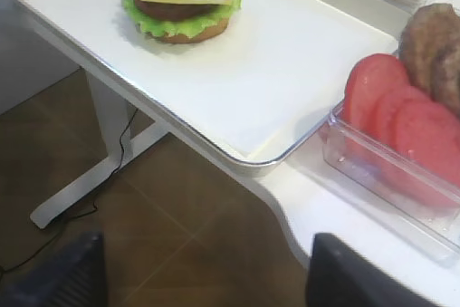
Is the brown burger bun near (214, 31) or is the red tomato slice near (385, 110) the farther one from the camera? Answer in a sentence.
As for the brown burger bun near (214, 31) and the red tomato slice near (385, 110), the farther away is the brown burger bun.
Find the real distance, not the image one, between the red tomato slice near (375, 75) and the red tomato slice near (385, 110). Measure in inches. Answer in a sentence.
The Euclidean distance from the red tomato slice near (375, 75) to the red tomato slice near (385, 110) measures 1.1 inches.
